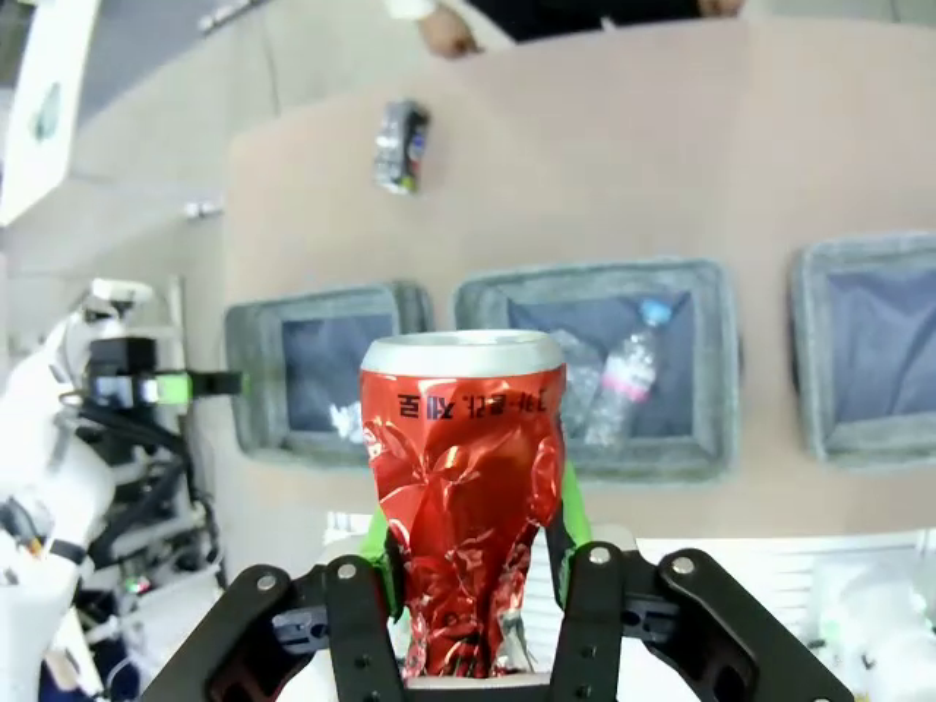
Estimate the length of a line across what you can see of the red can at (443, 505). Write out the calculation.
Real size ≈ 4.3 cm
Opposite edges: (379, 505), (559, 505)
Size in the image = 559 - 379 = 180 px
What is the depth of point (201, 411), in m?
2.116
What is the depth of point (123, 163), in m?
2.347
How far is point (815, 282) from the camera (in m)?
0.471
